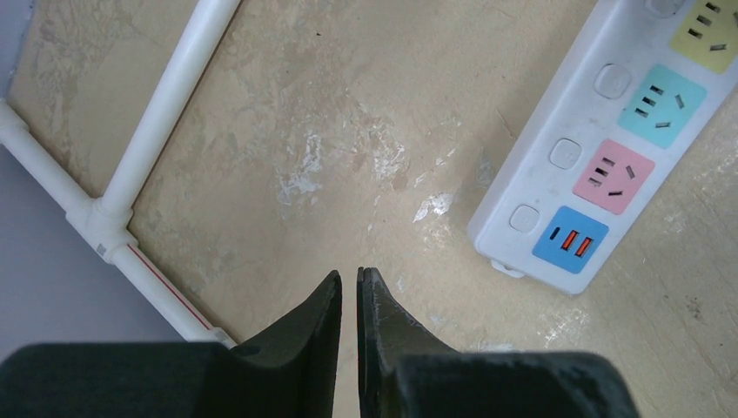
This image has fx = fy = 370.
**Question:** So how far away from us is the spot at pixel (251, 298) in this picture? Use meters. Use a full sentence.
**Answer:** The distance between the lens and the spot at pixel (251, 298) is 0.352 meters.

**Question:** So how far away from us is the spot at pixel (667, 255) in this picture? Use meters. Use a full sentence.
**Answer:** The distance between the lens and the spot at pixel (667, 255) is 0.236 meters.

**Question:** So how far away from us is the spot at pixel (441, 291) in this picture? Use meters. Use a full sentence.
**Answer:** The distance between the lens and the spot at pixel (441, 291) is 0.289 meters.

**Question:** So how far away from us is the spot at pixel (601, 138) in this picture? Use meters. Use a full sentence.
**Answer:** The distance between the lens and the spot at pixel (601, 138) is 0.202 meters.

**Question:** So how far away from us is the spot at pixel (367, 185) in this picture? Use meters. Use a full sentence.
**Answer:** The distance between the lens and the spot at pixel (367, 185) is 0.295 meters.

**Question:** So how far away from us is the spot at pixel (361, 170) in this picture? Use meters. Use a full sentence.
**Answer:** The distance between the lens and the spot at pixel (361, 170) is 0.295 meters.

